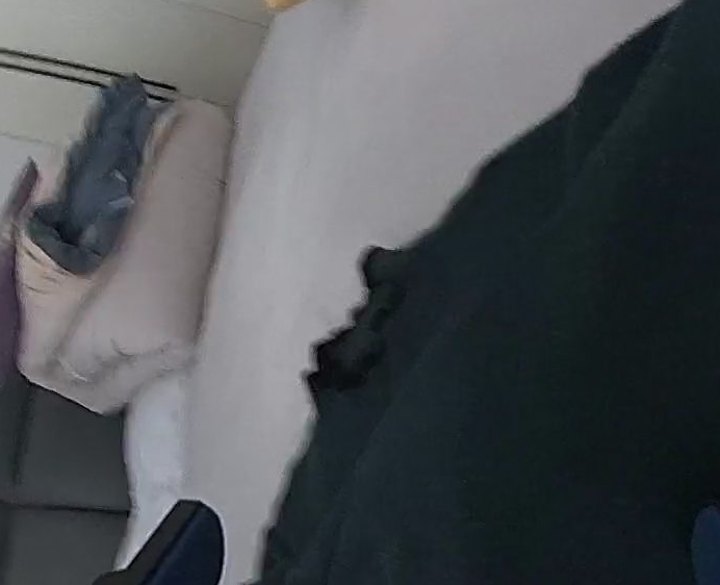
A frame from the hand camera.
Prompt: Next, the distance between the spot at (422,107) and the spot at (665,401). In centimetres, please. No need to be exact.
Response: 25 cm

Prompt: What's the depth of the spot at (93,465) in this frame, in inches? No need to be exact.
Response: 60 in

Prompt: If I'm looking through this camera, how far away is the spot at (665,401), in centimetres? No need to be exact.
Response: 12 cm

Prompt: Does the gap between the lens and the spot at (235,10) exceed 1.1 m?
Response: yep

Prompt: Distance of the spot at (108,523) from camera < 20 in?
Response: nope

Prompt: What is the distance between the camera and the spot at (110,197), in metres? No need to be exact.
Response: 1.22 m

